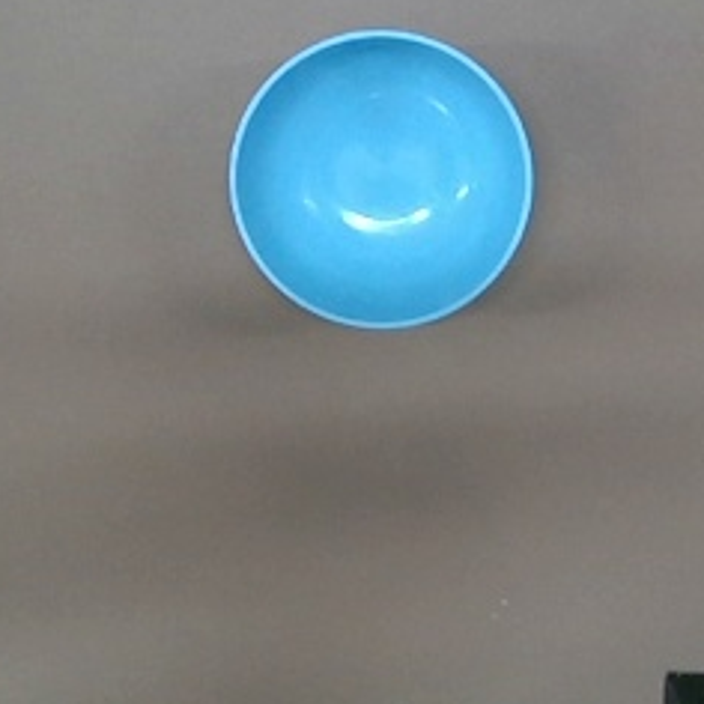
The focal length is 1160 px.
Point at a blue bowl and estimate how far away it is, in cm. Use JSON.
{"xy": [380, 156], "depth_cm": 54.7}
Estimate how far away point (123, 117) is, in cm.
56.1
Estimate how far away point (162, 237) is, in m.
0.57
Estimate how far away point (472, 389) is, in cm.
58.8
